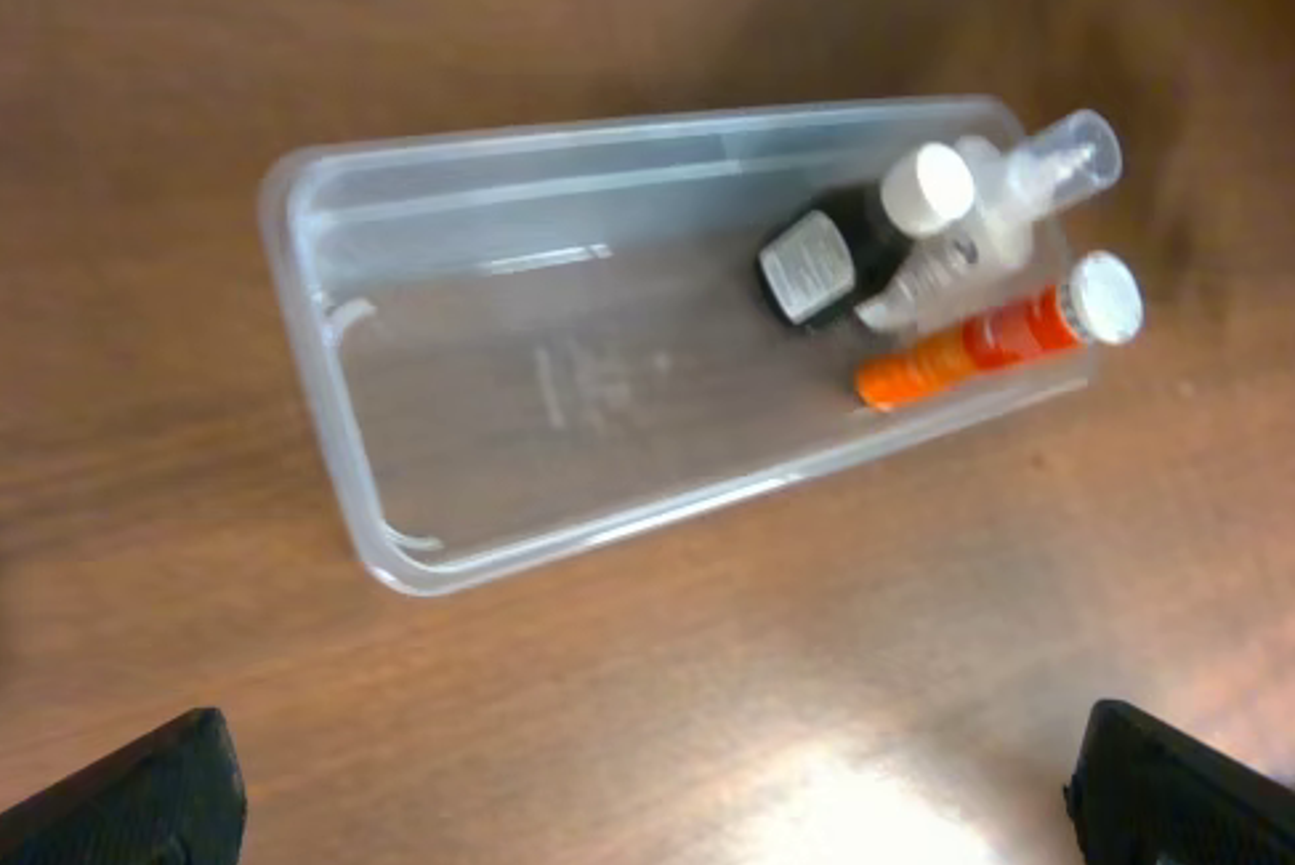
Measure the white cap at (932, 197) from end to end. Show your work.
True span ≈ 3.1 cm
Endpoints: (905, 159), (950, 222)
Span in pixels = √((950 - 905)² + (222 - 159)²) = 77 px
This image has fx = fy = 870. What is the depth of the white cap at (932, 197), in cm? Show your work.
Distance = focal length × true span / span in pixels = 870 × 3.1 / 77 = 35.0 cm
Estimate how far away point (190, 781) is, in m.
0.086
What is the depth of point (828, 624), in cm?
41.0
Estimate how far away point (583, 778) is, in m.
0.348
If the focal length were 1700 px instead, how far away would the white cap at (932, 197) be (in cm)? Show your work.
Distance = focal length × true span / span in pixels = 1700 × 3.1 / 77 = 68.4 cm
